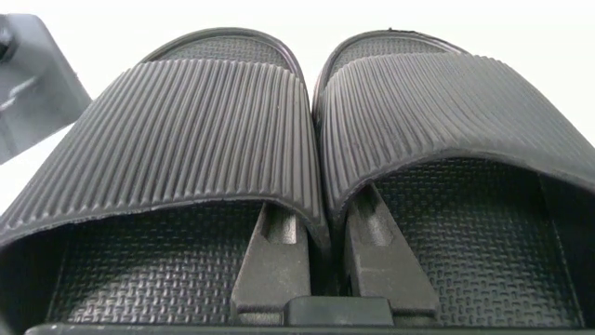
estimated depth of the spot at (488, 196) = 10.5cm.
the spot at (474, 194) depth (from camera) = 10.7cm.
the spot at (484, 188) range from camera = 10.7cm.
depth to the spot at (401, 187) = 10.4cm.
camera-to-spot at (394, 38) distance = 15.3cm.
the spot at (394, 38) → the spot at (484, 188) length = 8.7cm.
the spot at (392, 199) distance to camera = 10.4cm.
